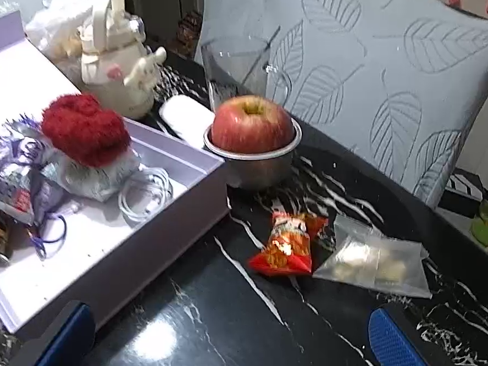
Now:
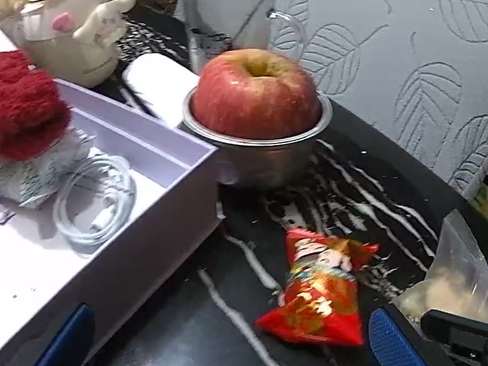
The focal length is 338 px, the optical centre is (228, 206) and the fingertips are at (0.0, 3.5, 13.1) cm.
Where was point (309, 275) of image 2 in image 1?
[279, 232]
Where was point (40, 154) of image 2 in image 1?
[110, 164]
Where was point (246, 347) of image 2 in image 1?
[242, 281]
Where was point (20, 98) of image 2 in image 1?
[100, 126]
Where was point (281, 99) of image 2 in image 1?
[264, 129]
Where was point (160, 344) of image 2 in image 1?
[187, 280]
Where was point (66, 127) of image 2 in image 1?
[127, 147]
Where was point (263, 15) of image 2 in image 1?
[261, 67]
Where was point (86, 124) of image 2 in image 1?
[135, 145]
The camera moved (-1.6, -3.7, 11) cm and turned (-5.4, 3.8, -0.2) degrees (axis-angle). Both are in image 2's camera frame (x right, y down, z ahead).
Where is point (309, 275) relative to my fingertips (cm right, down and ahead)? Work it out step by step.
Same point in image 1: (279, 232)
Lens distortion: small
Without the rotation = (279, 232) rotated by (5.4, -3.8, 0.2) degrees = (256, 200)
Shift in y = 200 − 275 = -75 px
Pixels from centre = 200 − 206 = -6 px
Depth = (focal length × move down − pixels from centre × move ahead) ÷ shift = (338 × (-3.7) − (-6) × 11) ÷ (-75) = (-1250.6 − (-66)) ÷ (-75) = -1184.6 ÷ (-75) = 15.8 cm
Right of the camera ≈ 3.9 cm
Down from the camera ≈ 3.3 cm
From the fingertips = (right, down, depth) − fingertips = (3.9, 3.3, 15.8) − (0.0, 3.5, 13.1) = (3.9, -0.2, 2.7) cm
Would closing now pinch that exact spot? no
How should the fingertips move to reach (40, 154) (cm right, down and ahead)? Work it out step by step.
Same point in image 1: (110, 164)
Lens distortion: too large to triangulate
Depth by eye ≈ 19.1 cm
Right of the camera ≈ -12.0 cm
Down from the camera ≈ -3.3 cm
From the fingertips = (right, down, depth) − fingertips = (-12.0, -3.3, 19.1) − (0.0, 3.5, 13.1) = (-12.0, -6.8, 6.0) cm
Would closing now pinch that exact spot? no
